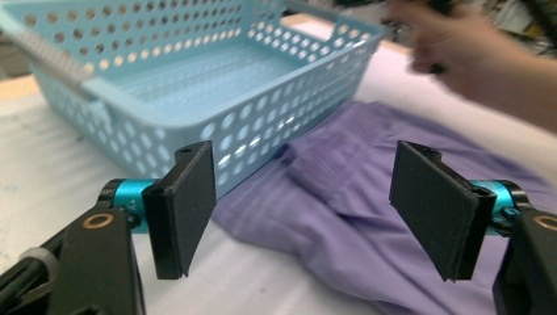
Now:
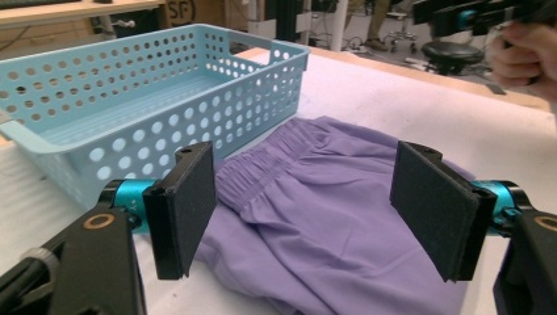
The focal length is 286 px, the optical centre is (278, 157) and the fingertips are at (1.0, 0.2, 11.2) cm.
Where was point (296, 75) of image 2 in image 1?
[363, 58]
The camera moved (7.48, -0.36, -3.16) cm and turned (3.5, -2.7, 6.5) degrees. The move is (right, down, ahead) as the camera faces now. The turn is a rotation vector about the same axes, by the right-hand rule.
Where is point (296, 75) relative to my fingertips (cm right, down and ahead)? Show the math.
In image 1: (363, 58)
Lens distortion: small
Without the rotation = (363, 58) rotated by (-3.5, 2.7, -6.5) degrees = (365, 66)
Parallax in x = 365 - 296 = 69 px
Pixels from centre = 365 - 278 = 87 px
Depth = (focal length · move right - pixels from centre · move ahead) / parallax = (286 · 7.48 - 87 · (-3.16)) / 69 = (2139.28 - (-274.92)) / 69 = 2414.2 / 69 = 35.0 cm
Right of the camera = (x - centre x) · depth / focal length = (296 - 278) · 35.0 / 286 = 2.2 cm
Down from the camera = (y - centre y) · depth / focal length = (75 - 157) · 35.0 / 286 = -10.0 cm
Offset = (right, down, depth) - fingertips = (2.2, -10.0, 35.0) - (1.0, 0.2, 11.2) = (1.2, -10.2, 23.8) cm
Is that point where the fingertips would close? no
